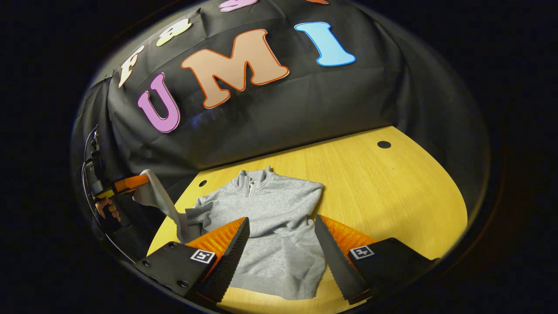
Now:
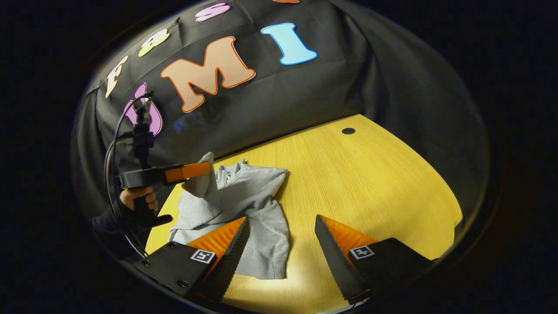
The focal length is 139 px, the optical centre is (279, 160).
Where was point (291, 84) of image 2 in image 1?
[327, 87]
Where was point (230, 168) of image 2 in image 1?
[253, 175]
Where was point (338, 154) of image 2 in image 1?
[376, 169]
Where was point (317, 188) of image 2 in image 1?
[356, 207]
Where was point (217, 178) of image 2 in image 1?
[239, 185]
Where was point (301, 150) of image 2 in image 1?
[335, 161]
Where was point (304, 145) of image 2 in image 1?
[338, 156]
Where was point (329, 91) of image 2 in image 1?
[365, 99]
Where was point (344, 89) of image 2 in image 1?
[379, 98]
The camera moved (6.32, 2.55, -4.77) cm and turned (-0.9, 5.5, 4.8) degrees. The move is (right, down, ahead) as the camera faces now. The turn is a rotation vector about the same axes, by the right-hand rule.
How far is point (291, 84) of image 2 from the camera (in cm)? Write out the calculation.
Same point in image 1: (327, 87)
Lens distortion: too large to triangulate
Estimated depth ~ 49.5 cm
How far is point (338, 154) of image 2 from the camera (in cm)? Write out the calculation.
Same point in image 1: (376, 169)
Lens distortion: too large to triangulate
Estimated depth ~ 40.6 cm
